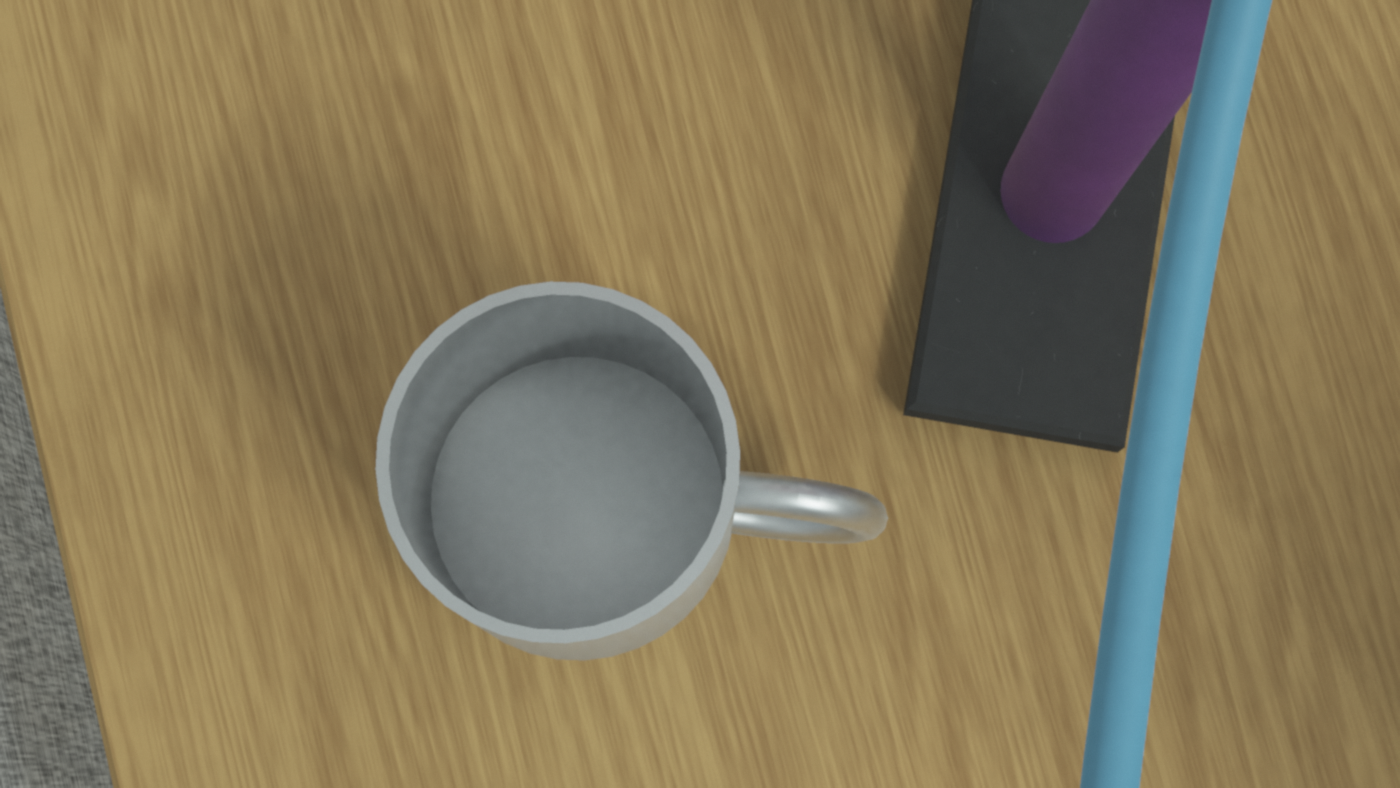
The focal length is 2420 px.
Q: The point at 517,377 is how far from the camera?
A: 63.5cm
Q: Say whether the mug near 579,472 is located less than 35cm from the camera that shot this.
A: No
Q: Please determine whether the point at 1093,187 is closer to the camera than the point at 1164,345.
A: No
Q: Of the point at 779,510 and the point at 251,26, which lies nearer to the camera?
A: The point at 779,510
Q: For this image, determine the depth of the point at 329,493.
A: 63.5cm
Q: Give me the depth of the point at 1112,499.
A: 63.4cm
